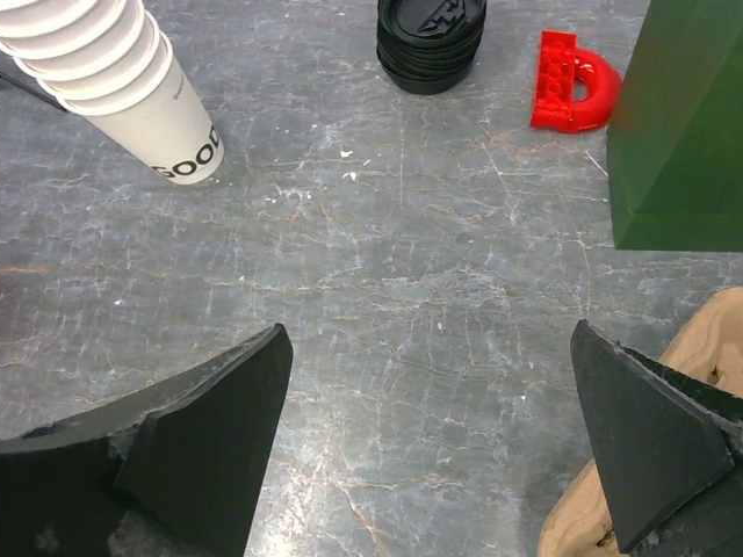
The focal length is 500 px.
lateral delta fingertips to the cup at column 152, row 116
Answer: 21cm left.
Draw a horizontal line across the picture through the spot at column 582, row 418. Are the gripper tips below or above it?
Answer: Above.
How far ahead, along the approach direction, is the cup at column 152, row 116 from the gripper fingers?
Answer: 25cm.
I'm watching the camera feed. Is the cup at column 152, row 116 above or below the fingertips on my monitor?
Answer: Above.
